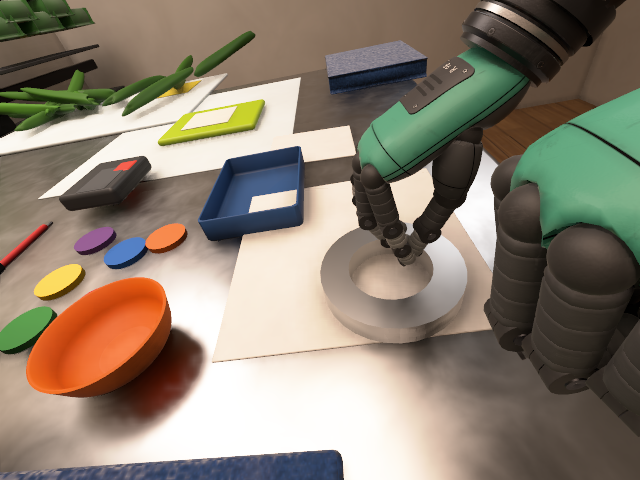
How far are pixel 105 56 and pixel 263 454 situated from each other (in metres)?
2.86

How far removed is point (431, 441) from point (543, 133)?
2.53m

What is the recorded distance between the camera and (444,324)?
0.24 metres

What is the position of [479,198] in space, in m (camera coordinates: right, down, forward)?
(0.196, -0.051, 0.367)

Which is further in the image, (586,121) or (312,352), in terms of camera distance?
(312,352)

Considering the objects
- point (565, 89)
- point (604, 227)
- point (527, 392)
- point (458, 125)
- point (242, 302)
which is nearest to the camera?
point (604, 227)

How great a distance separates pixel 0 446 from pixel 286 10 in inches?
95.93

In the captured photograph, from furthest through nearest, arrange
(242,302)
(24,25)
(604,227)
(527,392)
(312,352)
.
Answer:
(24,25), (242,302), (312,352), (527,392), (604,227)

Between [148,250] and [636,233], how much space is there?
0.45 m

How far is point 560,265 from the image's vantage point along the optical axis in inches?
2.67

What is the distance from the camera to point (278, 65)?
2.20 meters

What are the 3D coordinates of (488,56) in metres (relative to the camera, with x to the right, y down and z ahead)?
(0.093, -0.101, 0.165)

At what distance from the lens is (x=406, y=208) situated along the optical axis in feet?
1.21

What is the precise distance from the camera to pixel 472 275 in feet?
0.91

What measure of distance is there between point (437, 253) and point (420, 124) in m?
0.14

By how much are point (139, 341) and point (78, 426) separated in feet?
0.24

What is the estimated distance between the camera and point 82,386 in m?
0.21

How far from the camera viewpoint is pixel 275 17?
2.01 metres

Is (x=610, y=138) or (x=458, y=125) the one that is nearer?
(x=610, y=138)

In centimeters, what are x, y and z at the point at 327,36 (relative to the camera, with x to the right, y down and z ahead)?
(5.2, -142.2, 208.5)

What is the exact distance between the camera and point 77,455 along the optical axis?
0.22m

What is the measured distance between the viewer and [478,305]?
0.25 m

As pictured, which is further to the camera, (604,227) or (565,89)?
(565,89)
